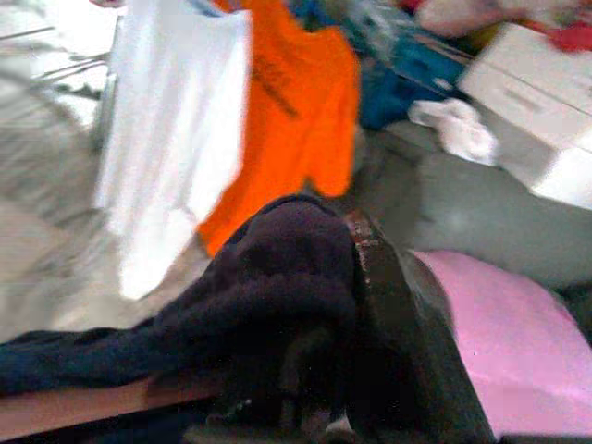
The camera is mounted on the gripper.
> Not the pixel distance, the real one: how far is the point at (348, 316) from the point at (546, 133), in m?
0.914 m
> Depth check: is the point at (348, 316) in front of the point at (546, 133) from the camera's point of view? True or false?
true
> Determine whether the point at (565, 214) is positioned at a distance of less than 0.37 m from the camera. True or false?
false
